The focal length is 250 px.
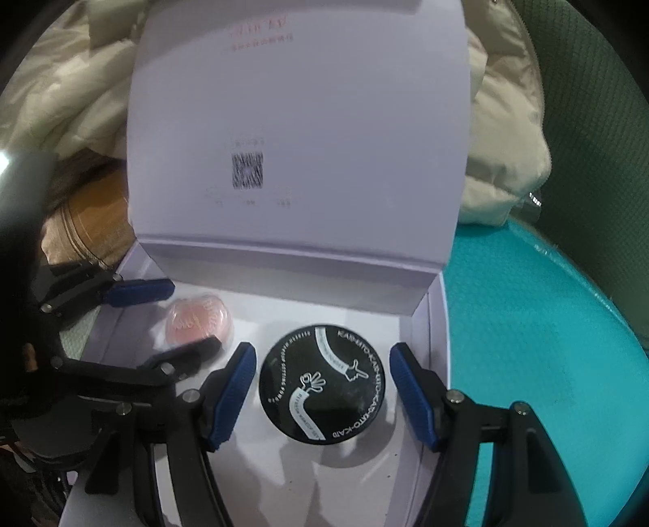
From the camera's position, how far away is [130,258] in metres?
0.153

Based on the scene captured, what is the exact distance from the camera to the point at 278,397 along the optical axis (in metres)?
0.116

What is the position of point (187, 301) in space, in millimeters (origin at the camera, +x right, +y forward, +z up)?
(-106, 177, -17)

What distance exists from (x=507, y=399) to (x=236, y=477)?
195mm

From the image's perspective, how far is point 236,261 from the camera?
0.154m

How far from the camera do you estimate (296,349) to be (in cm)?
13.0

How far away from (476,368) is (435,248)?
0.322 feet

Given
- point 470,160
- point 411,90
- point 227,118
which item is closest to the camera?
point 411,90

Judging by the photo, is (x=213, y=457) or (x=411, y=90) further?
(x=213, y=457)

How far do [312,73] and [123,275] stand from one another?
185 millimetres

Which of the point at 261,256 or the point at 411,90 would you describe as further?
the point at 261,256

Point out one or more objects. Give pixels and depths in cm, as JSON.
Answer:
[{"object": "black-lidded powder jar", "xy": [323, 383], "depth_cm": 11.9}]

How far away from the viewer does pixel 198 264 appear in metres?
0.167

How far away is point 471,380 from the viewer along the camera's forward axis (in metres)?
0.142

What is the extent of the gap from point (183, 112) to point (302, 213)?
0.100 m

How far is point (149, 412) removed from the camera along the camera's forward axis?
0.211 feet

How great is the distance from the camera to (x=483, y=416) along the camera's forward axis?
6.5 centimetres

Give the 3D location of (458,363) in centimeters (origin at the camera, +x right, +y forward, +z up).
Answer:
(9.6, 15.0, -5.9)
